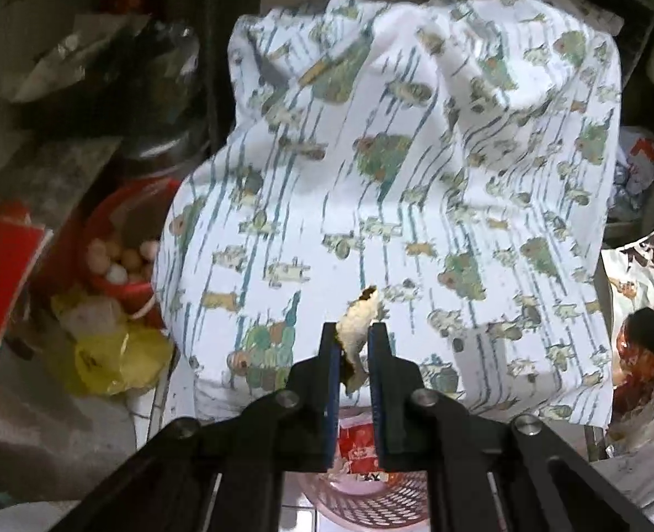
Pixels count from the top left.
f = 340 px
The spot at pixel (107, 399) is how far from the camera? ~451 mm.
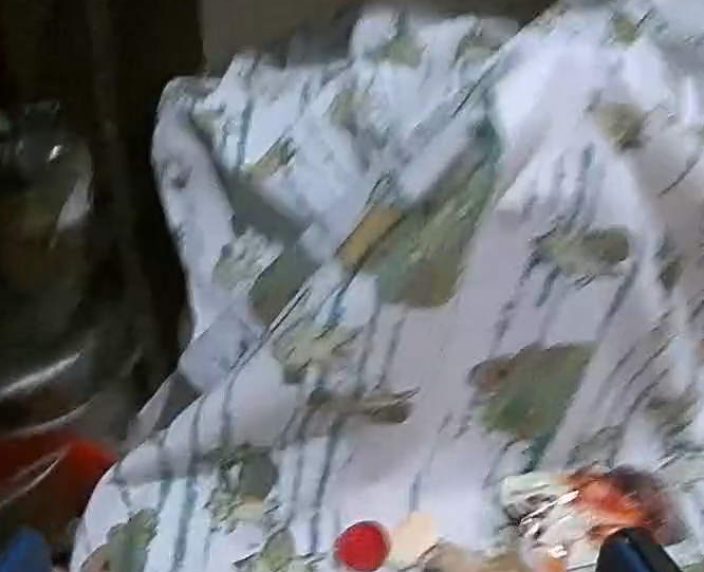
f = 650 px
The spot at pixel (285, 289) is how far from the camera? ~385 mm.
